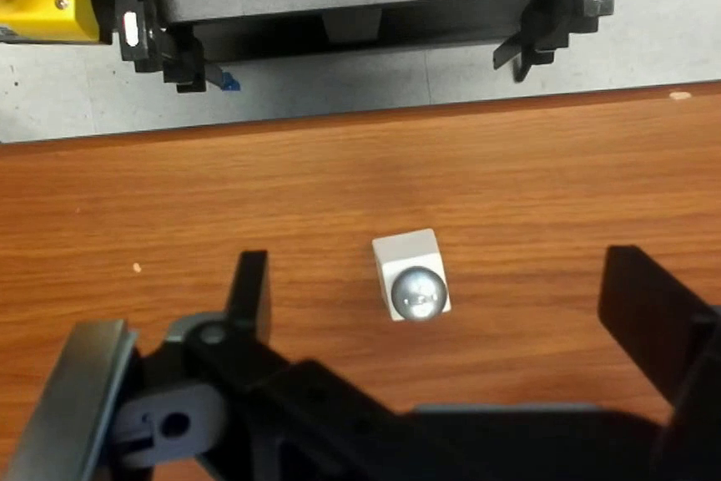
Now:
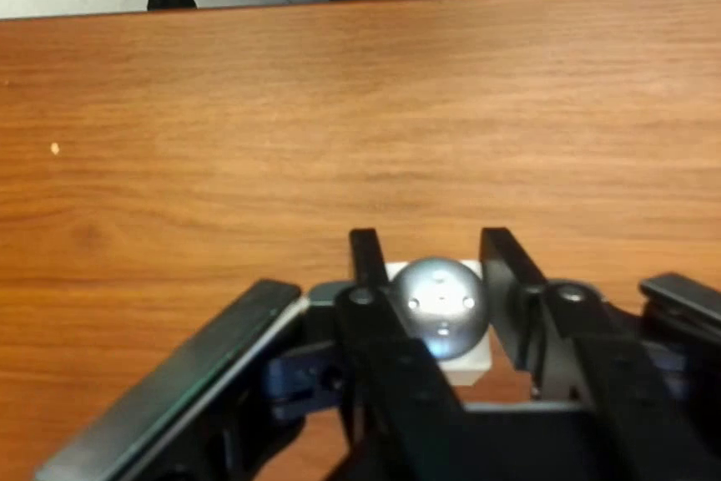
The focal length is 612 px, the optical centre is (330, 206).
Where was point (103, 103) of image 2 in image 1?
[173, 224]
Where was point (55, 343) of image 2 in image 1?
hidden
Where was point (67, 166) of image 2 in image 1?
[151, 283]
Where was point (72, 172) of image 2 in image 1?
[156, 287]
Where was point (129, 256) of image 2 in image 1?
hidden
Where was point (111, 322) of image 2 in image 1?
hidden
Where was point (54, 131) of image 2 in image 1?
[133, 253]
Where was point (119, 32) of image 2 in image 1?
[169, 155]
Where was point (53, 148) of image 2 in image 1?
[135, 268]
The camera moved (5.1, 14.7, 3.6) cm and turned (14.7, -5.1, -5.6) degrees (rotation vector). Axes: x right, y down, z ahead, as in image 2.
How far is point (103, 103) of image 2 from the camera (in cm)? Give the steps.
Same point in image 1: (173, 224)
Lens distortion: small
With the camera's turn undone = (173, 224) rotated by (-14.7, 5.1, 5.6) degrees = (216, 370)
Shift in y = 370 − 103 = 267 px
Pixels from centre = 370 − 206 = 164 px
Depth = (focal length × move down − pixels from centre × move ahead) ÷ shift = (612 × 14.7 − 164 × 3.6) ÷ 267 = (8996.4 − 590.4) ÷ 267 = 8406 ÷ 267 = 31.5 cm
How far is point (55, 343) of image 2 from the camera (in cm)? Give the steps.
Same point in image 1: hidden, so can't triangulate
Depth ≈ 29.7 cm
